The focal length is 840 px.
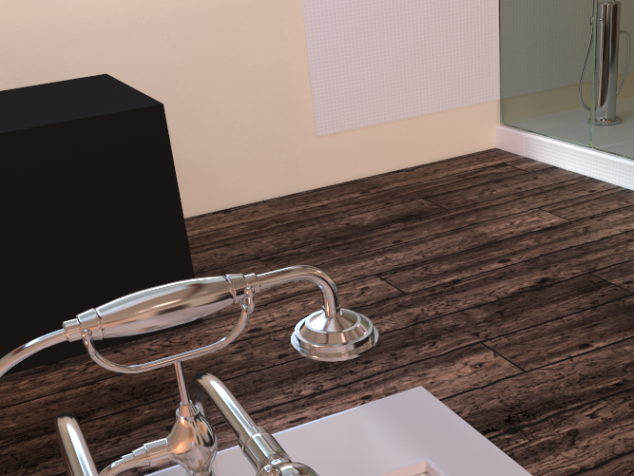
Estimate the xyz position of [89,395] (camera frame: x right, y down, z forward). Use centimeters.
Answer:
(-68, 47, 248)

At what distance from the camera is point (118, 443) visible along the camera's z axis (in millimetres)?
2245

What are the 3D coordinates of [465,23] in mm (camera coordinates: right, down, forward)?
(736, -1070, 4235)

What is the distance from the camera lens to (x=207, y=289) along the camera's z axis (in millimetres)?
613

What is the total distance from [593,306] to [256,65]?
1.87 m

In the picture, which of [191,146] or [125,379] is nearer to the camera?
[125,379]

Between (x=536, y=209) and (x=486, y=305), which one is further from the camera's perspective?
(x=536, y=209)

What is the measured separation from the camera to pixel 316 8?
386cm

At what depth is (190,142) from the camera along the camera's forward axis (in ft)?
12.5

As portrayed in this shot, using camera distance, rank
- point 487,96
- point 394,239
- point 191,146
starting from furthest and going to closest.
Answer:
1. point 487,96
2. point 191,146
3. point 394,239

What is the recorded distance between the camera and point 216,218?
12.7ft

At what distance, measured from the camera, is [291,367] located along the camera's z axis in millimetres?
2547

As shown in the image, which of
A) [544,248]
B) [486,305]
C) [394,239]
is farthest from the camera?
[394,239]

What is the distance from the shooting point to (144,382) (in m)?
2.53

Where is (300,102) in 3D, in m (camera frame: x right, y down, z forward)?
(-0.08, -0.64, 3.98)

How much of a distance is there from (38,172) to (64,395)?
2.21ft

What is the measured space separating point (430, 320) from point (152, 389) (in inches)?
36.0

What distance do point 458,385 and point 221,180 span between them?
1.89m

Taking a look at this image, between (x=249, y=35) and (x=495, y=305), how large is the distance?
172 centimetres

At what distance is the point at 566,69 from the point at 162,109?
2.19m

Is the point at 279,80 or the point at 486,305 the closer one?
the point at 486,305

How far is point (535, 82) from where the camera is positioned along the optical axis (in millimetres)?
4182

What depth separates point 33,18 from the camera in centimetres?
334
